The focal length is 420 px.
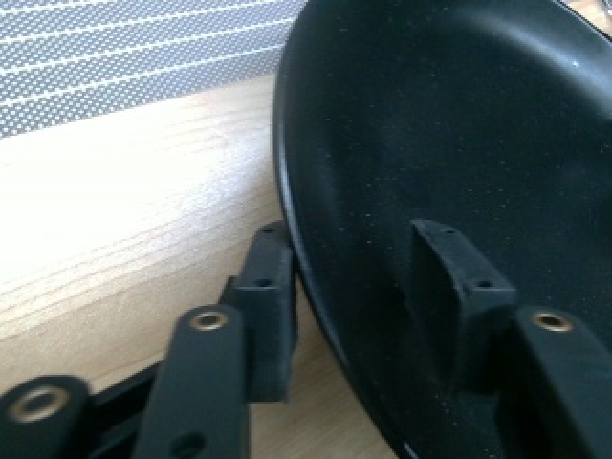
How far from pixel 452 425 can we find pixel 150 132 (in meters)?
0.14

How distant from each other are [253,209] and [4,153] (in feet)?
0.27

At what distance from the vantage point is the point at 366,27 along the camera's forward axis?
0.15 meters

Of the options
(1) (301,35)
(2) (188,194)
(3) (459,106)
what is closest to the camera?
(1) (301,35)

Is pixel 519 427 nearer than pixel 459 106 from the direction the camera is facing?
Yes

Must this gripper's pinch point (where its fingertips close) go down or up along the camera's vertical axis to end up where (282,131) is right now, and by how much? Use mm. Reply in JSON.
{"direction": "up", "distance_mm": 31}

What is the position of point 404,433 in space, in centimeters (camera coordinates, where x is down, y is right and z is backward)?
(4.3, 2.1, -8.7)

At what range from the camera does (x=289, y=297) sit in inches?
3.20

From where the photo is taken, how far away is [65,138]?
144mm

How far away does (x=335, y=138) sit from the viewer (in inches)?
5.02

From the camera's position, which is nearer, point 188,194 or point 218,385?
point 218,385

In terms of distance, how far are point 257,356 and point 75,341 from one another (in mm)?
78

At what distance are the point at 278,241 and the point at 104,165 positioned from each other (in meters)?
0.09

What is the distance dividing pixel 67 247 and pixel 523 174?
0.18 m

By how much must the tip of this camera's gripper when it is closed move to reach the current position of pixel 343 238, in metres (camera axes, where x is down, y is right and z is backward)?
(-0.005, -0.003, -0.001)

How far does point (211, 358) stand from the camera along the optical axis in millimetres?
61

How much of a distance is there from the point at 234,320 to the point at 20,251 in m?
0.10

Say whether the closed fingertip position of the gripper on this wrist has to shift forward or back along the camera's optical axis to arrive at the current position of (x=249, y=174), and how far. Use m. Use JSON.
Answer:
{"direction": "forward", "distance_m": 0.048}

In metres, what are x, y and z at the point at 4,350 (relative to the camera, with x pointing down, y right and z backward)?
(0.034, -0.085, -0.118)

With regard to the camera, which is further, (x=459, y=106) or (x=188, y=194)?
(x=459, y=106)

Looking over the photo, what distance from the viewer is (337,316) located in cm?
8.7

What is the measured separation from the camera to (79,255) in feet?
0.43

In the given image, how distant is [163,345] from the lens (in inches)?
5.15

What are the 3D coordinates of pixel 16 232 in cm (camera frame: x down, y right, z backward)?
(0.1, -9.0, -12.9)

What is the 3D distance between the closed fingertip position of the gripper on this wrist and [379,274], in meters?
0.01

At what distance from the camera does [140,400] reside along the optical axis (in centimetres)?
6.5

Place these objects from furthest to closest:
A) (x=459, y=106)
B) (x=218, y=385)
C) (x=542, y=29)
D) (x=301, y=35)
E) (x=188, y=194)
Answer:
(x=542, y=29)
(x=459, y=106)
(x=188, y=194)
(x=301, y=35)
(x=218, y=385)
